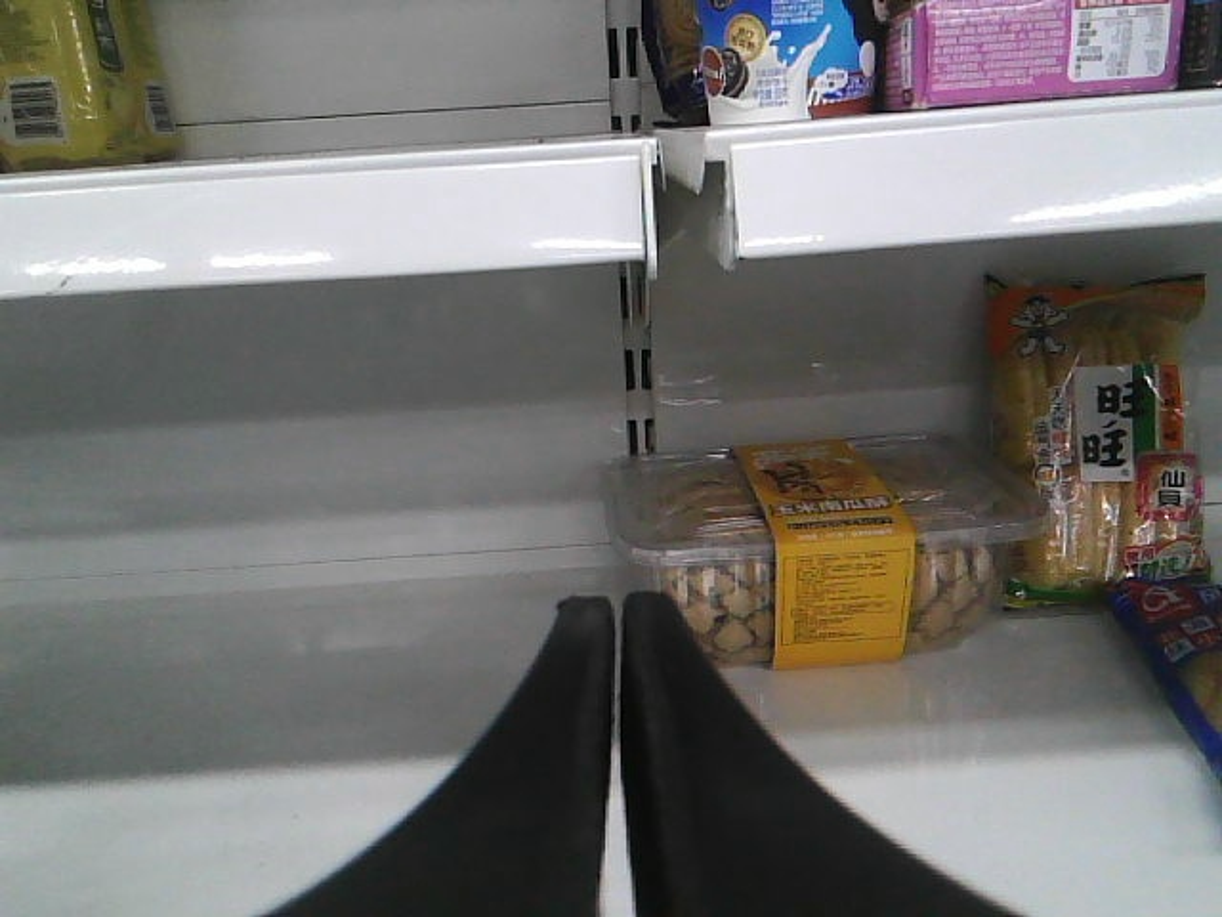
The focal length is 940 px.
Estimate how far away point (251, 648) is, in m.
0.605
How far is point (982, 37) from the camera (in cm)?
31.4
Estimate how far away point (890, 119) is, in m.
0.233
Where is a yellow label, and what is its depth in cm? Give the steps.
Location: (842, 530)
Opposite edges: (778, 560), (915, 535)
Size in pixels = sqrt((915 - 778)^2 + (560 - 535)^2) = 139 px
Real size ≈ 7.2 cm
Distance = focal length * real size / size in pixels = 940 * 7.2 / 139 = 48.7 cm
